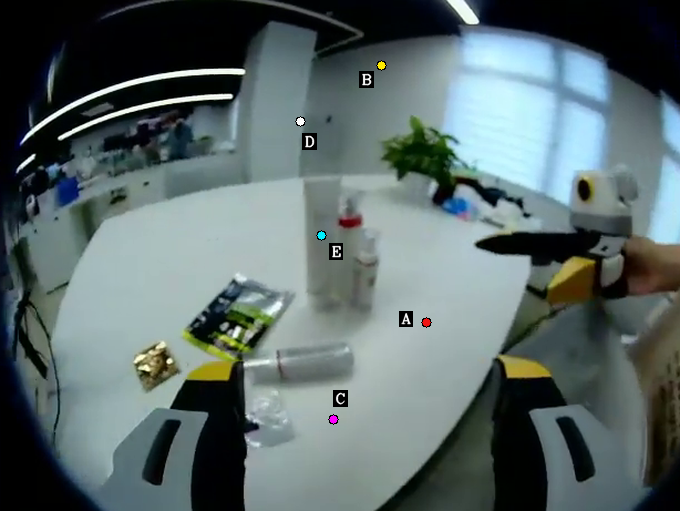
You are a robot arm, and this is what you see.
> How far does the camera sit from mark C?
196 mm
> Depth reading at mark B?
2203 mm
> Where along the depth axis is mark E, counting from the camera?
292 mm
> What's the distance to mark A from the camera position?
334 mm
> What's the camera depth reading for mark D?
2618 mm
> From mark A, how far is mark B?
3121 mm
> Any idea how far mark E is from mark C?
212 mm
